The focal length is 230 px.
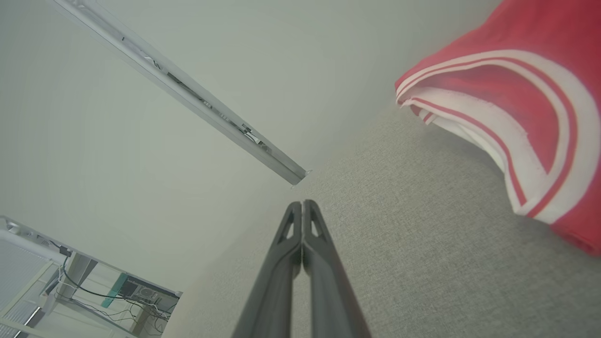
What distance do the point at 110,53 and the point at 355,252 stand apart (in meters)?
0.524

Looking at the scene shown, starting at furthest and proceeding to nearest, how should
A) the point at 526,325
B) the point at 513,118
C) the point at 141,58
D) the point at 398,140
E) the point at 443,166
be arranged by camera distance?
the point at 141,58, the point at 398,140, the point at 443,166, the point at 513,118, the point at 526,325

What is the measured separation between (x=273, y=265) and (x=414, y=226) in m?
0.163

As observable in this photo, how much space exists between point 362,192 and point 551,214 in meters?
0.168

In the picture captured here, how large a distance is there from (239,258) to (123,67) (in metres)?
0.421

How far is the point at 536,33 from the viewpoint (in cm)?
14.4

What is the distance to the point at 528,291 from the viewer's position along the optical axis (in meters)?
0.119

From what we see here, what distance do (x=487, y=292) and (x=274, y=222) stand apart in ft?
1.057

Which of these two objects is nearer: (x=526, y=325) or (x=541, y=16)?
(x=526, y=325)

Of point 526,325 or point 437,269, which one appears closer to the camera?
point 526,325

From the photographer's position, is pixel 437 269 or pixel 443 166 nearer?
pixel 437 269

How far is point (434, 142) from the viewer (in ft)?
0.762

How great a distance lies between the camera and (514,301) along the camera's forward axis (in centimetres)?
12.2

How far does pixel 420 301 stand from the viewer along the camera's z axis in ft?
0.515

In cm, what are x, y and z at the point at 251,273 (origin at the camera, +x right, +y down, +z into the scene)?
(-7.4, 16.4, 36.1)

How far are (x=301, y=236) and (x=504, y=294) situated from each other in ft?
0.436

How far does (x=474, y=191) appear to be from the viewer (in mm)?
172

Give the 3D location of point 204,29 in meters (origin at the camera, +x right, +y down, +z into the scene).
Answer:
(-0.168, -0.248, 0.411)

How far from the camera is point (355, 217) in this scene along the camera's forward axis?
0.833 feet

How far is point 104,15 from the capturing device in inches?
14.81

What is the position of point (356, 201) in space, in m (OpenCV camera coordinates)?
(0.066, 0.039, 0.270)

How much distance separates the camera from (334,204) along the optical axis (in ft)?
0.974

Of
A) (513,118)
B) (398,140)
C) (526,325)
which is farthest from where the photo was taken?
(398,140)
